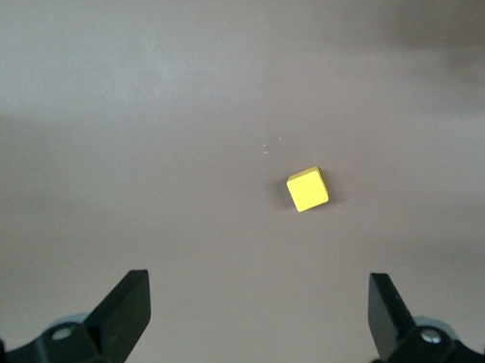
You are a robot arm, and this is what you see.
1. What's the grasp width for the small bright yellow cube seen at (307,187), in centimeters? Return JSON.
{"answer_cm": 5.3}
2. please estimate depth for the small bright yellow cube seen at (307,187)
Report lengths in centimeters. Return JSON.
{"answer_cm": 55.9}
